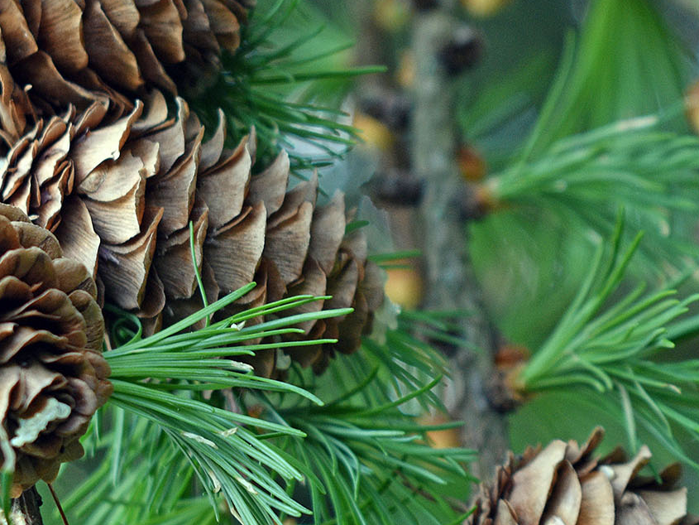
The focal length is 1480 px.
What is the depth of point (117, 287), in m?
0.108
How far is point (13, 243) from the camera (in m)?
0.099
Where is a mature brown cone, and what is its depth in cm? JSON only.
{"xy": [187, 218], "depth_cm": 10.9}
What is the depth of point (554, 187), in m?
0.156
